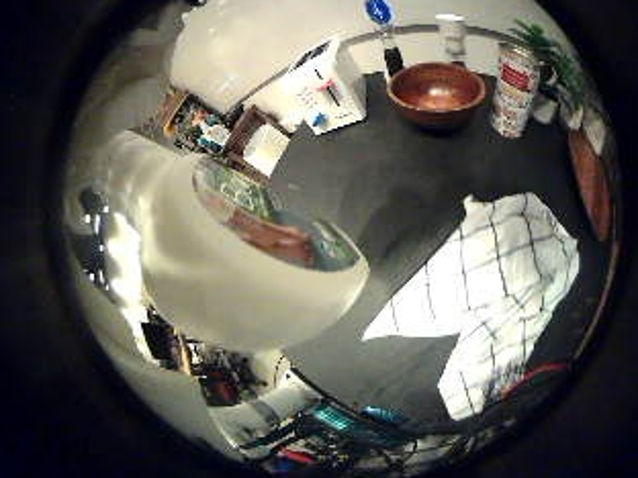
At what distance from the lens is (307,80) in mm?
215

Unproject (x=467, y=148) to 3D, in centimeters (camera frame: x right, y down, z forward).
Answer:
(26.6, -15.1, 16.1)

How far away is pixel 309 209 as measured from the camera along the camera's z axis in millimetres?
354

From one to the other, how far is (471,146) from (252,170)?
123.3cm

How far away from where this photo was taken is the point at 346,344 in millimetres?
255

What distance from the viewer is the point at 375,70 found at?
305 mm

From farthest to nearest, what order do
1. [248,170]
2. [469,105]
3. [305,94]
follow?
[248,170] → [305,94] → [469,105]

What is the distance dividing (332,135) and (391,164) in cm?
20.6

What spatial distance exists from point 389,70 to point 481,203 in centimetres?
33.8

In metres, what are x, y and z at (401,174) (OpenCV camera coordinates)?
(0.150, -0.114, 0.236)

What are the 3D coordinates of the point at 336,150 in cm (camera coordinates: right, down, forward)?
(3.9, -22.0, 33.8)

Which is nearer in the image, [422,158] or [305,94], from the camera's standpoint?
[422,158]

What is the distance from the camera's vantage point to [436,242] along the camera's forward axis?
0.191 metres

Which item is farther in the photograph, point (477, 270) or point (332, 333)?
point (332, 333)

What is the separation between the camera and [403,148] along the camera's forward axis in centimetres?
23.6

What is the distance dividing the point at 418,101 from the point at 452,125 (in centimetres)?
12.6

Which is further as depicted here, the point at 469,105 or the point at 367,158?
the point at 367,158

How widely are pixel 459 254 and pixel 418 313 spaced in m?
0.102

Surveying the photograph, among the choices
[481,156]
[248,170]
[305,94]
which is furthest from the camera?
[248,170]

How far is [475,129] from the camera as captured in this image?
0.476 ft

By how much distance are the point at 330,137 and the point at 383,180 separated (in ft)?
0.714

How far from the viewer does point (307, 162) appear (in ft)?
1.281

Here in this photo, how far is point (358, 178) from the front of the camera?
0.948ft
